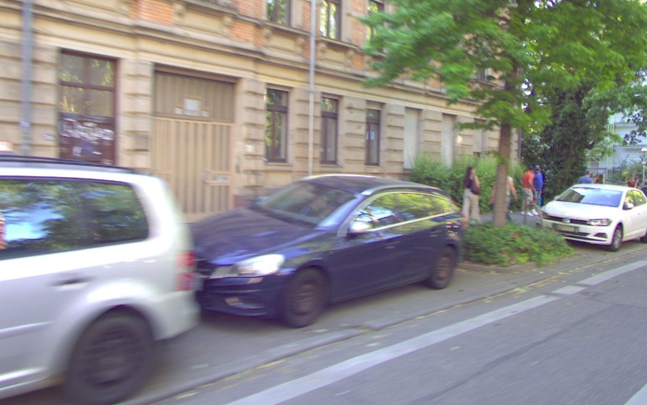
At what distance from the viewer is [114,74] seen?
1001 cm

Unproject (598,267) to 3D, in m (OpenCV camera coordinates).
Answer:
(4.88, 1.11, 9.06)

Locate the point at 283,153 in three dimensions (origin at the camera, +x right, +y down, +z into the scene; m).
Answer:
(-1.16, -1.35, 13.78)

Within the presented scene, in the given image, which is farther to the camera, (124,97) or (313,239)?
(124,97)

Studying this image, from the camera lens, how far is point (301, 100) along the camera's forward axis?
13435 millimetres

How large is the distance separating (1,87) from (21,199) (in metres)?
7.01

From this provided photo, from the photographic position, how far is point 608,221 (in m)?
11.4

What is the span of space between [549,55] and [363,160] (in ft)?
23.1

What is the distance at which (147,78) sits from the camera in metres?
10.2

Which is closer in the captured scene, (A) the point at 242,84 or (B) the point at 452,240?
(B) the point at 452,240

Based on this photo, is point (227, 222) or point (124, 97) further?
point (124, 97)

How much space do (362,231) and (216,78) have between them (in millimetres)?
7664

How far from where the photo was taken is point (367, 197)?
6.00 meters

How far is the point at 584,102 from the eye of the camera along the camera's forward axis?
24.9 metres

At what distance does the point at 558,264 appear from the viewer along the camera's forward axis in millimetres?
9230

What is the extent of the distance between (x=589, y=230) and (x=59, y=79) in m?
11.8

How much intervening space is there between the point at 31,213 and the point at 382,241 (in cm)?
387

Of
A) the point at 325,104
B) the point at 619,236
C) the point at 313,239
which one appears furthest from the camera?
the point at 325,104

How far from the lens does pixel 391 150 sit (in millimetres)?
16225

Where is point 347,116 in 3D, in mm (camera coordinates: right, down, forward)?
(718, -2528, 14737)

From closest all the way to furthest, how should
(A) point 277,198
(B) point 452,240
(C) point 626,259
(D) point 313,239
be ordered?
(D) point 313,239
(A) point 277,198
(B) point 452,240
(C) point 626,259

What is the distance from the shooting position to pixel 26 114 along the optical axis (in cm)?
851

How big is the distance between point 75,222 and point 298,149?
408 inches
